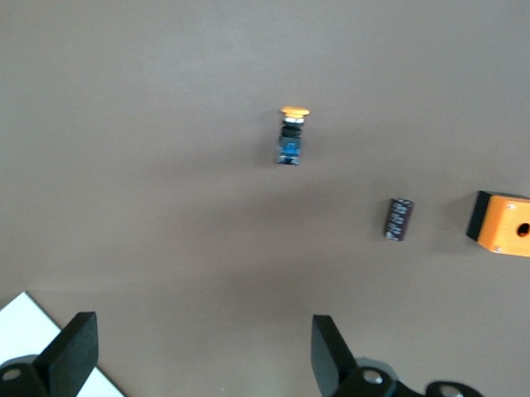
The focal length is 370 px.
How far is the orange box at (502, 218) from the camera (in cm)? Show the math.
Real size: about 8.6 cm
Edges: (498, 253), (506, 193)
Size in the image = sqrt((506 - 498)^2 + (253 - 193)^2) = 61 px
Depth = focal length * real size / size in the image = 370 * 8.6 / 61 = 52.2 cm
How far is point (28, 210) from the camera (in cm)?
59.9
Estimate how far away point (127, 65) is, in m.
0.534
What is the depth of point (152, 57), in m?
0.529
